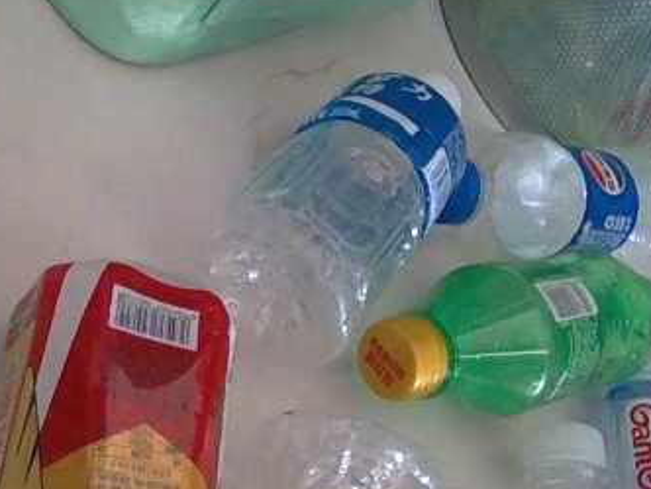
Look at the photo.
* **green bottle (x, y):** [520, 338]
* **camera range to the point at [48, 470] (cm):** 16.6
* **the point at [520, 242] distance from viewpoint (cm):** 37.4
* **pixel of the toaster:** Not in this picture
